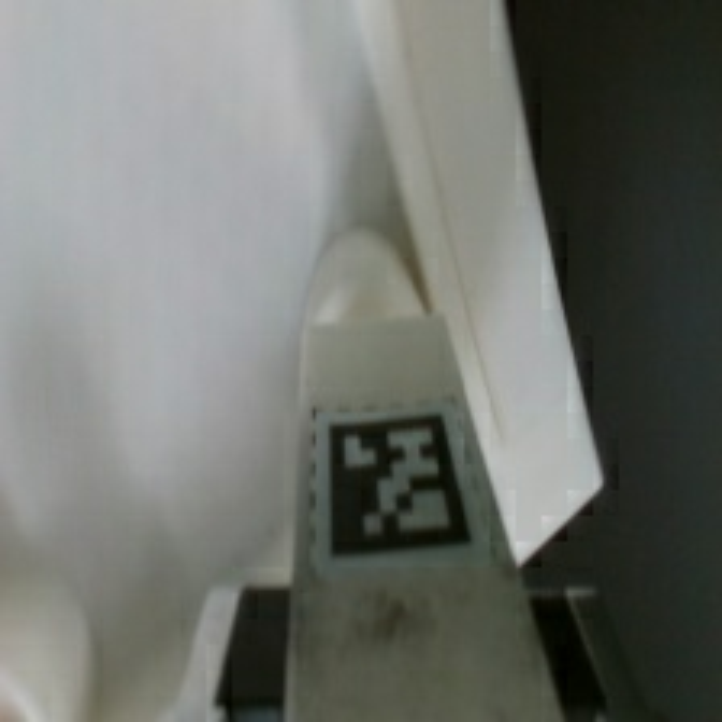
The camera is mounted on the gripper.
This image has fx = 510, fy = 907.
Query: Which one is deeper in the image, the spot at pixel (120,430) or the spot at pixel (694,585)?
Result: The spot at pixel (694,585).
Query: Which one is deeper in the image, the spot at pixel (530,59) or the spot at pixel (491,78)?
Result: The spot at pixel (530,59).
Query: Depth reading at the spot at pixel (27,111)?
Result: Looks like 130 mm.
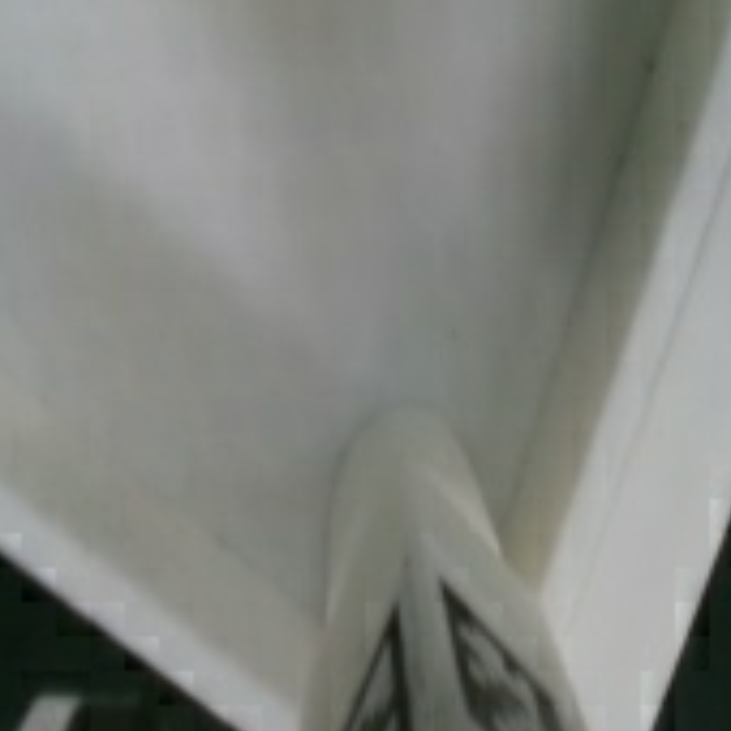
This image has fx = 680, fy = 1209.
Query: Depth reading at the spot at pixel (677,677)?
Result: Looks like 155 mm.
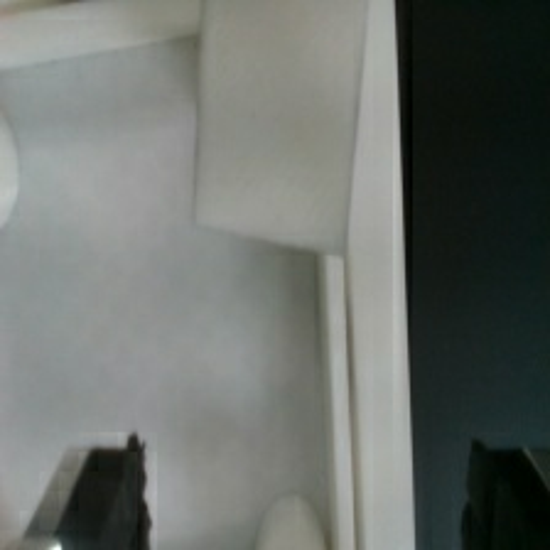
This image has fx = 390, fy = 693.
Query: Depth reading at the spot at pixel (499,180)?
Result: Looks like 173 mm.
